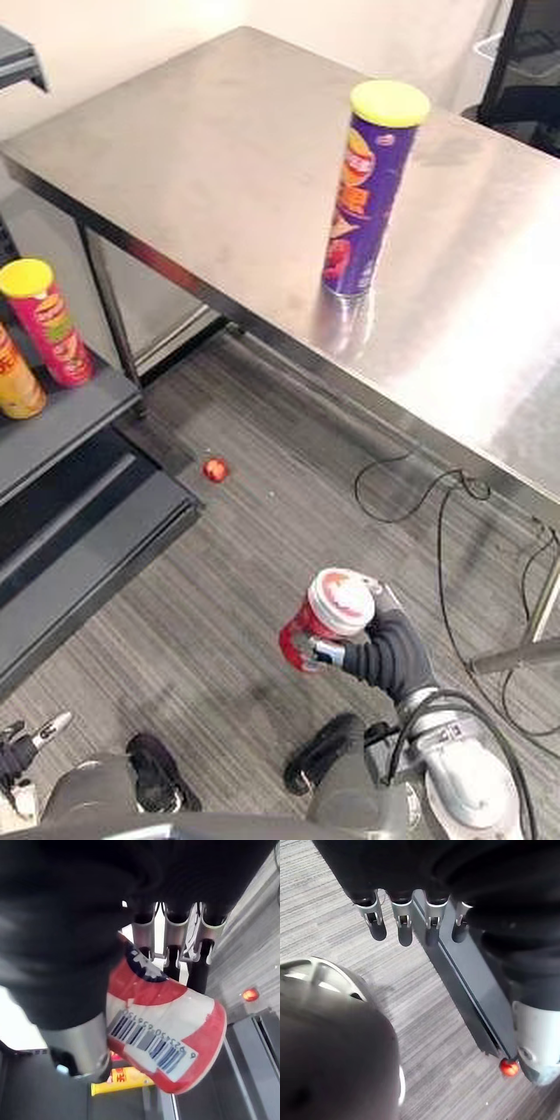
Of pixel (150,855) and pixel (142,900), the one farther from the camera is pixel (142,900).
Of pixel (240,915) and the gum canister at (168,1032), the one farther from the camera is pixel (240,915).
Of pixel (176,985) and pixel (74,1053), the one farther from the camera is pixel (176,985).
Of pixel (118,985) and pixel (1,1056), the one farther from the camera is pixel (1,1056).
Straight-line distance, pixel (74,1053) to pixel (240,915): 0.98 meters.
